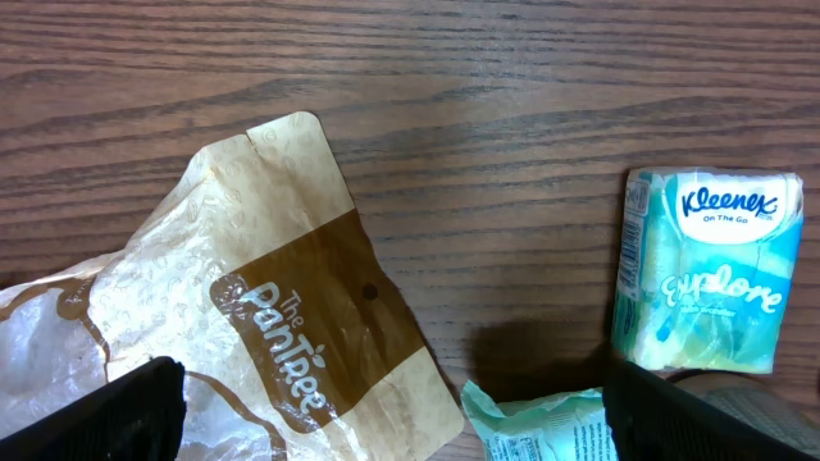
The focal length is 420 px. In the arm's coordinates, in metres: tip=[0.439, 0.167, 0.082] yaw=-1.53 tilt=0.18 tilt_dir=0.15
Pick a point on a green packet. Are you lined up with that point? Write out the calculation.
Green packet: pixel (551, 428)
Where the gripper would land: (411, 259)
Gap right in the image: about 0.054 m
Gap up in the image: about -0.053 m
Image right, in the arm's axes = (cos(yaw), sin(yaw)) = (cos(-1.53), sin(-1.53)) = (0.041, -0.999)
Image up, in the arm's axes = (-sin(yaw), cos(yaw)) = (0.999, 0.041)
Move = gap right * image right + gap up * image up = 0.054 * (0.041, -0.999) + (-0.053) * (0.999, 0.041) = (-0.051, -0.056) m
Target = tip + move = (0.439, 0.167) + (-0.051, -0.056) = (0.388, 0.111) m
Distance to move = sqrt((-0.051)^2 + (-0.056)^2) = 0.076 m
Lined up (within 0.02 m)? 0.076 >= 0.02, so no
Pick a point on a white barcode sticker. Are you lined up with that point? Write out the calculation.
White barcode sticker: pixel (633, 222)
Where the gripper would land: (411, 259)
Gap right in the image: about 0.085 m
Gap up in the image: about 0.022 m
Image right, in the arm's axes = (cos(yaw), sin(yaw)) = (cos(-1.53), sin(-1.53)) = (0.041, -0.999)
Image up, in the arm's axes = (-sin(yaw), cos(yaw)) = (0.999, 0.041)
Move = gap right * image right + gap up * image up = 0.085 * (0.041, -0.999) + 0.022 * (0.999, 0.041) = (0.025, -0.084) m
Target = tip + move = (0.439, 0.167) + (0.025, -0.084) = (0.464, 0.083) m
Distance to move = sqrt(0.025^2 + (-0.084)^2) = 0.088 m
Lined up (within 0.02 m)? 0.088 >= 0.02, so no
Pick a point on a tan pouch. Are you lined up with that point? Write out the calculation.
Tan pouch: pixel (244, 288)
Where the gripper would land: (411, 259)
Gap right in the image: about -0.059 m
Gap up in the image: about 0.000 m
Image right, in the arm's axes = (cos(yaw), sin(yaw)) = (cos(-1.53), sin(-1.53)) = (0.041, -0.999)
Image up, in the arm's axes = (-sin(yaw), cos(yaw)) = (0.999, 0.041)
Move = gap right * image right + gap up * image up = -0.059 * (0.041, -0.999) + 0.000 * (0.999, 0.041) = (-0.002, 0.059) m
Target = tip + move = (0.439, 0.167) + (-0.002, 0.059) = (0.437, 0.226) m
Distance to move = sqrt((-0.002)^2 + 0.059^2) = 0.059 m
Lined up (within 0.02 m)? 0.059 >= 0.02, so no
